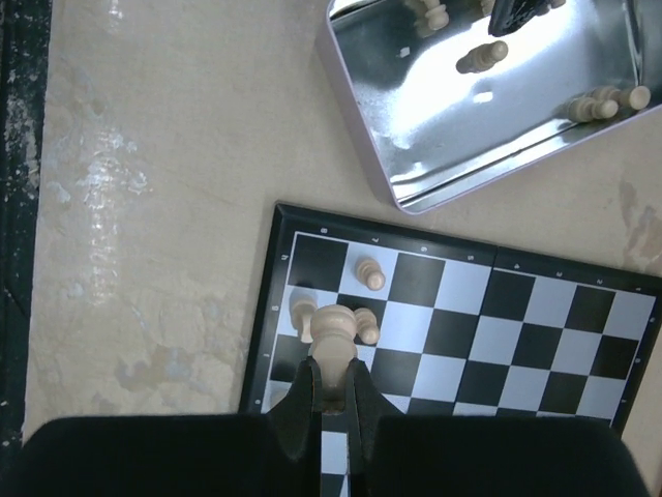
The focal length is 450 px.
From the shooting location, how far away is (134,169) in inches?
10.35

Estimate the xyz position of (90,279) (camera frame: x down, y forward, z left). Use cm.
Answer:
(1.8, 27.3, 14.5)

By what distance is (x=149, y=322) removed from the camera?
0.927ft

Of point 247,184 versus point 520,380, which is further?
point 520,380

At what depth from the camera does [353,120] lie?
0.810 feet

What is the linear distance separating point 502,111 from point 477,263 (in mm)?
97

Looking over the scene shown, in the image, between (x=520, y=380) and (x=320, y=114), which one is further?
(x=520, y=380)

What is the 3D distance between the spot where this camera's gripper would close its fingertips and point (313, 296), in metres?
0.130

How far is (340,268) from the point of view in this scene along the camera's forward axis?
0.274m

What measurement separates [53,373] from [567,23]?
1.272 ft

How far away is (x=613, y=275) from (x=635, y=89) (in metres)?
0.121

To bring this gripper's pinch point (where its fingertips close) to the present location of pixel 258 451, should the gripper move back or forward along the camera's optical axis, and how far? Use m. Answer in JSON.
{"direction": "back", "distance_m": 0.105}

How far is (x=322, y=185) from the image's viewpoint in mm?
278

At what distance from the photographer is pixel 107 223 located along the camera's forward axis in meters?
0.267

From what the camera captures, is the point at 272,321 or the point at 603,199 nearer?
the point at 272,321

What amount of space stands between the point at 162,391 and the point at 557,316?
26.8 cm

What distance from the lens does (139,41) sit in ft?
0.819

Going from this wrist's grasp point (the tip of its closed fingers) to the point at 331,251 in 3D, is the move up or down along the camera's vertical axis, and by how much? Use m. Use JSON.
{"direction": "up", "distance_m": 0.036}

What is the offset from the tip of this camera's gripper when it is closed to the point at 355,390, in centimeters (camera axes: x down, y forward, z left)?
(-0.4, -3.8, -0.4)

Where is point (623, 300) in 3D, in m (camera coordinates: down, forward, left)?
(0.036, 0.305, -0.204)

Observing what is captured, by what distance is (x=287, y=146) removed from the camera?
10.66 inches

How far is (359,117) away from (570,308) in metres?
0.197

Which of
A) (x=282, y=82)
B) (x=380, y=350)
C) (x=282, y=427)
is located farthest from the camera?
(x=380, y=350)

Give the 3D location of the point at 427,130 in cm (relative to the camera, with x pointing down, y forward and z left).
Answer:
(-7.2, 27.7, -6.0)

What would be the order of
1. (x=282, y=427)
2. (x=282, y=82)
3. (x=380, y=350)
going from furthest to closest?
1. (x=380, y=350)
2. (x=282, y=82)
3. (x=282, y=427)

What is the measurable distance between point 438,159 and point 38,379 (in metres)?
0.285

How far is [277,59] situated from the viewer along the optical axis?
10.24 inches
